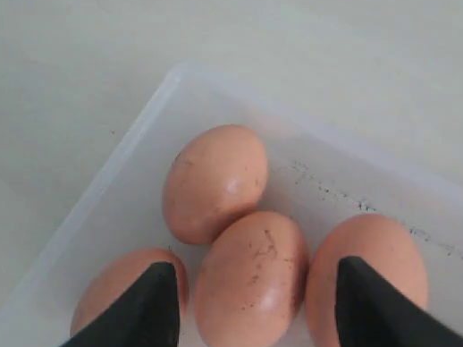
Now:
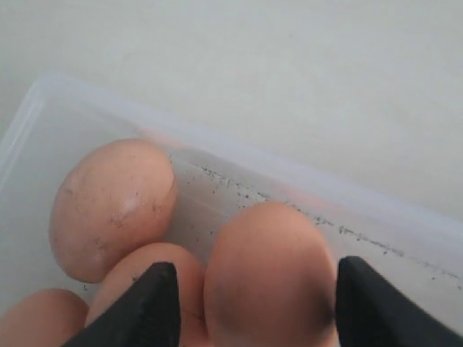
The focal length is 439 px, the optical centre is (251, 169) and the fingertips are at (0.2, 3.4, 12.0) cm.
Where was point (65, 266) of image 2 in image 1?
[175, 227]
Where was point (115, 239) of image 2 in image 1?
[221, 208]
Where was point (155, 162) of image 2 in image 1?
[260, 148]
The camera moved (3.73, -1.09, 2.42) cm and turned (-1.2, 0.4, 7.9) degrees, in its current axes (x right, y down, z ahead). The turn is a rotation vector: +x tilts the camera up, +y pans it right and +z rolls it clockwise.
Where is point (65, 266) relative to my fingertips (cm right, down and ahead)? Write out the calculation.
Same point in image 1: (175, 227)
Lens distortion: small
Corrected for the turn = (175, 227) rotated by (1.2, -0.4, -7.9) degrees = (180, 228)
Disparity in x = 180 - 65 = 115 px
Pixels from centre = 180 - 251 = -71 px
Depth = (focal length · move right - pixels from centre · move ahead) / disparity = (439 · 3.73 - (-71) · 2.42) / 115 = (1637.47 - (-171.82)) / 115 = 1809.29 / 115 = 15.7 cm
Right of the camera = (x - centre x) · depth / focal length = (65 - 251) · 15.7 / 439 = -6.7 cm
Down from the camera = (y - centre y) · depth / focal length = (266 - 169) · 15.7 / 439 = 3.5 cm
From the fingertips = (right, down, depth) - fingertips = (-6.7, 3.5, 15.7) - (0.2, 3.4, 12.0) = (-6.9, 0.1, 3.7) cm
Would closing now pinch that exact spot? no
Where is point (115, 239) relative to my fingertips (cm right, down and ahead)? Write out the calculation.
Same point in image 1: (221, 208)
Lens distortion: small
Corrected for the turn = (221, 208) rotated by (1.2, -0.4, -7.9) degrees = (223, 203)
Disparity in x = 223 - 115 = 108 px
Pixels from centre = 223 - 251 = -28 px
Depth = (focal length · move right - pixels from centre · move ahead) / disparity = (439 · 3.73 - (-28) · 2.42) / 108 = (1637.47 - (-67.76)) / 108 = 1705.23 / 108 = 15.8 cm
Right of the camera = (x - centre x) · depth / focal length = (115 - 251) · 15.8 / 439 = -4.9 cm
Down from the camera = (y - centre y) · depth / focal length = (239 - 169) · 15.8 / 439 = 2.5 cm
From the fingertips = (right, down, depth) - fingertips = (-4.9, 2.5, 15.8) - (0.2, 3.4, 12.0) = (-5.1, -0.9, 3.8) cm
Would closing now pinch that exact spot? no
